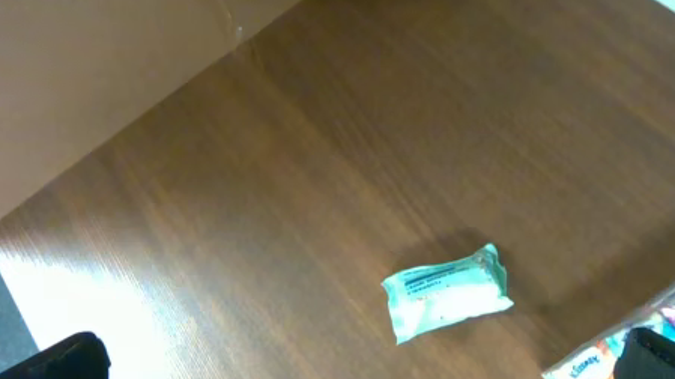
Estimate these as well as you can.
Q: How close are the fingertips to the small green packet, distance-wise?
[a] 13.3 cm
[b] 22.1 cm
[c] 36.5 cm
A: c
